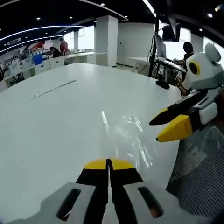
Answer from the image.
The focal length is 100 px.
**Question:** Please tell me whether the white table at (x=39, y=135) or point (x=75, y=189) is farther from the camera.
**Answer:** white table at (x=39, y=135)

**Question:** Please tell me whether point (x=112, y=135) or point (x=47, y=37) is farther from the camera.
**Answer:** point (x=47, y=37)

**Question:** Please tell me whether point (x=156, y=161) or point (x=101, y=55) is farther from the camera.
**Answer:** point (x=101, y=55)

**Question:** Please tell me whether point (x=55, y=81) or point (x=137, y=111) is farther from the camera.
**Answer:** point (x=55, y=81)

**Question:** Determine the distance from point (x=112, y=135) to the white table at (x=39, y=135). Give it in inches. Roughly is fine. Leave out the unit.
**Answer:** 8

